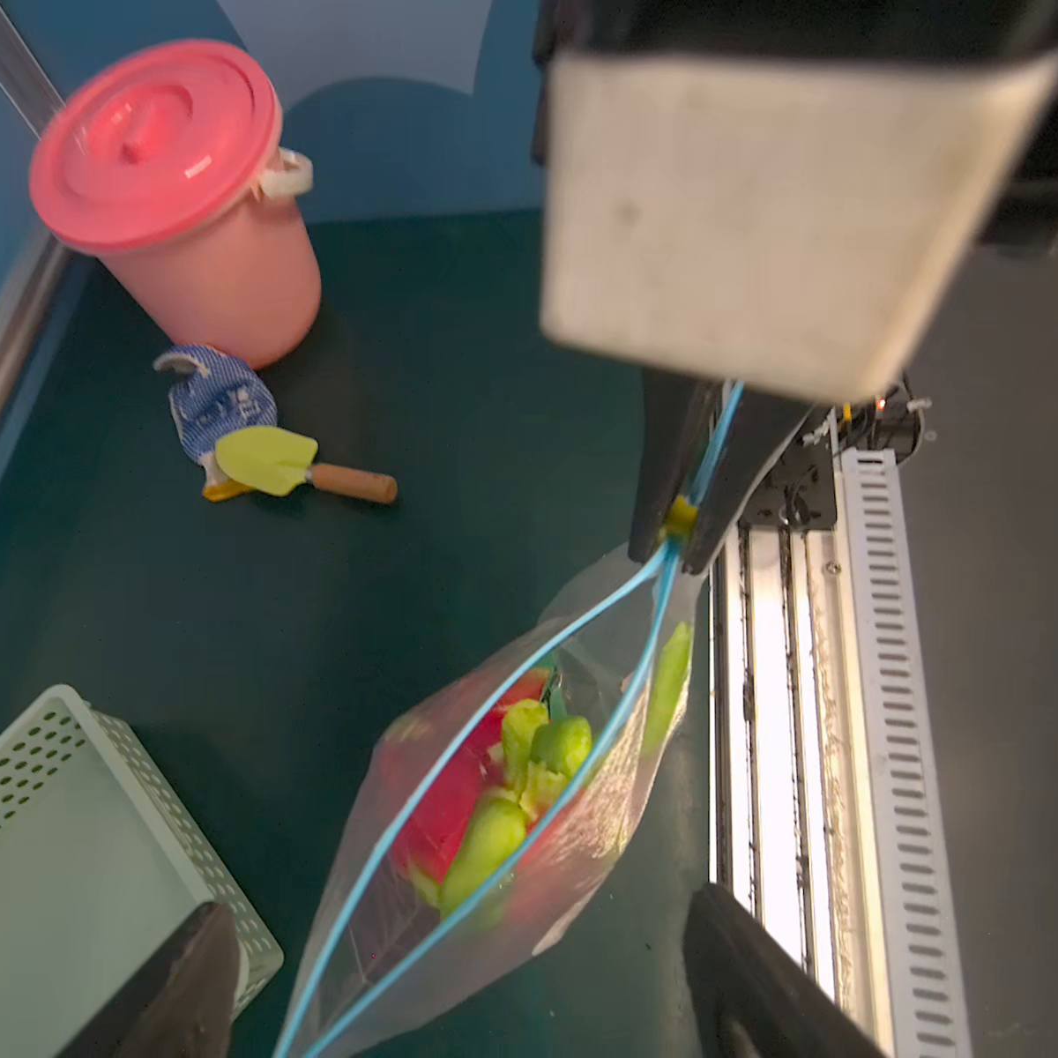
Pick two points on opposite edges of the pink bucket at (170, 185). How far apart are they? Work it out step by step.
Actual span ≈ 18.6 cm
Edge pixels: (125, 286), (281, 112)
Apparent span = √((281 − 125)² + (286 − 112)²) = 234 px
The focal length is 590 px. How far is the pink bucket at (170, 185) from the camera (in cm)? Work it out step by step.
Depth = focal length × actual span / apparent span = 590 × 18.6 / 234 = 46.9 cm
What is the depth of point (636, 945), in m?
0.389
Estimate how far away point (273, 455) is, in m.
0.549
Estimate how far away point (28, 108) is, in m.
0.621
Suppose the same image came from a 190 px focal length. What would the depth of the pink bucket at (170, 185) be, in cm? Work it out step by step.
Depth = focal length × actual span / apparent span = 190 × 18.6 / 234 = 15.1 cm
